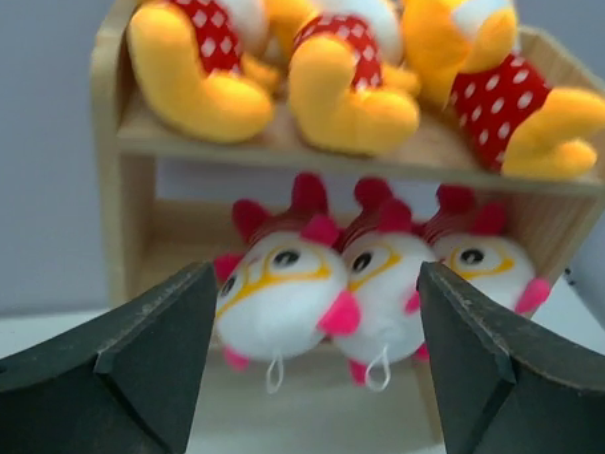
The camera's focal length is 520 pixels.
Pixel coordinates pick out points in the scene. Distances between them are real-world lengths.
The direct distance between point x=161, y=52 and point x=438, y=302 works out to 0.23 m.
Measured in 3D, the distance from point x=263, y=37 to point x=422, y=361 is 0.52 m.
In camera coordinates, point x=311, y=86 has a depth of 0.31 m.
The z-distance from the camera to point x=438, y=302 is 0.12 m.
